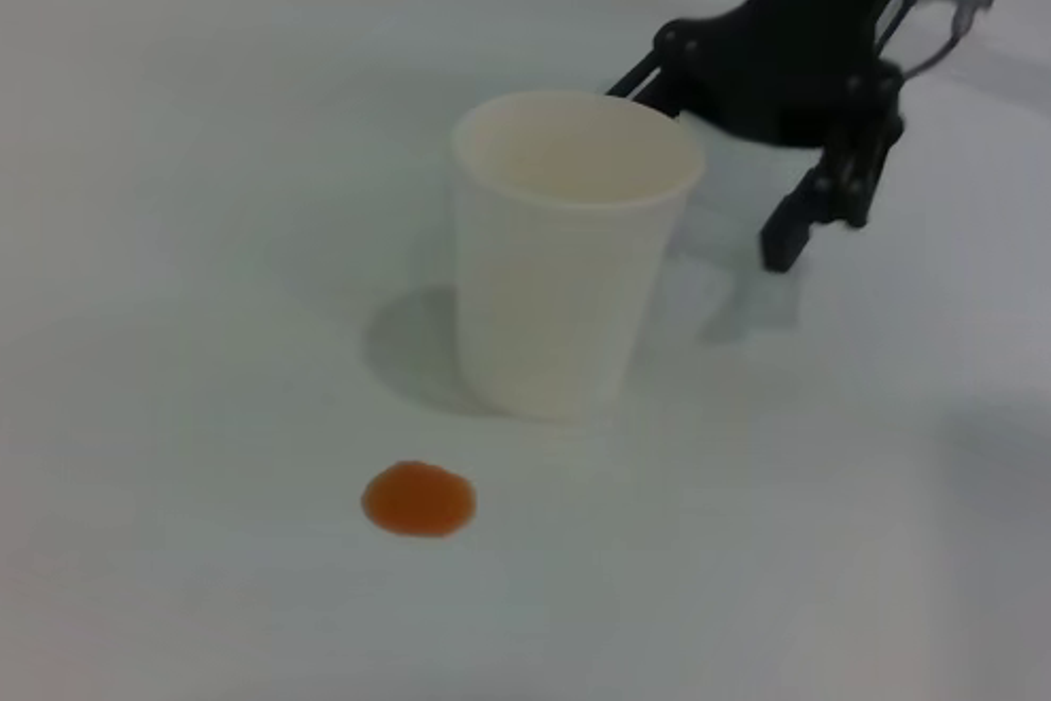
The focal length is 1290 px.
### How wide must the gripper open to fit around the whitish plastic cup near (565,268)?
5.9 centimetres.

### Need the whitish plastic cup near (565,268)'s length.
10.1 centimetres.

